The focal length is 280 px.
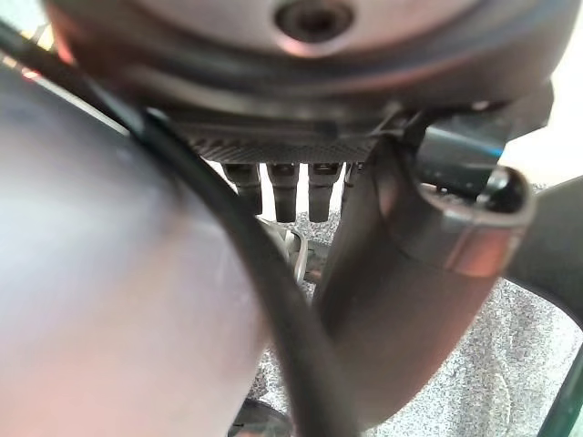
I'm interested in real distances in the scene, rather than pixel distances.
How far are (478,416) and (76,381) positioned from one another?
2.138 feet

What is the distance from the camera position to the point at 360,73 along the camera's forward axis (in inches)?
1.92

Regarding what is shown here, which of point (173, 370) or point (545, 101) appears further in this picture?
point (173, 370)

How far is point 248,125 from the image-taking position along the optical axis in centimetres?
6.1

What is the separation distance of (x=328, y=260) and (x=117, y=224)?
5.7 cm

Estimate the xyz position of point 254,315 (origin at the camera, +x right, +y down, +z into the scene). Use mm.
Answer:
(-17, 29, 94)

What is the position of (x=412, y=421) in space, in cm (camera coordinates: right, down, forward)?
(19.5, 35.0, 50.5)

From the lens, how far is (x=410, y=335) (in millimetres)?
67

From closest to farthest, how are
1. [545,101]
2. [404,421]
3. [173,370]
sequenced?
[545,101], [173,370], [404,421]

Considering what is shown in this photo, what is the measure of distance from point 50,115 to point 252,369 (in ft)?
0.313

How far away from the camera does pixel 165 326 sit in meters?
0.079

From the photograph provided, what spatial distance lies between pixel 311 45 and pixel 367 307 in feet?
0.181

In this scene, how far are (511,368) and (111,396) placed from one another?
2.139 ft

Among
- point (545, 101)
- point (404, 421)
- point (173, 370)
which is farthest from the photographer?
point (404, 421)

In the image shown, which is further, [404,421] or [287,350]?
[404,421]

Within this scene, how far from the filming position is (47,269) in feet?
0.200

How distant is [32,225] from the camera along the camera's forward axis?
0.198 feet

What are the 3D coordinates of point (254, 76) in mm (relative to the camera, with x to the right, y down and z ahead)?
(-9, -28, 50)

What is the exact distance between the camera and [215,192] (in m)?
0.069

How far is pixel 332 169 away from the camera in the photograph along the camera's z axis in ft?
0.384

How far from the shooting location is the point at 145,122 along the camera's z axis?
0.061 meters

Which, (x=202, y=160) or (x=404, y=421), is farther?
(x=404, y=421)

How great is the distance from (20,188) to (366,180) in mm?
78
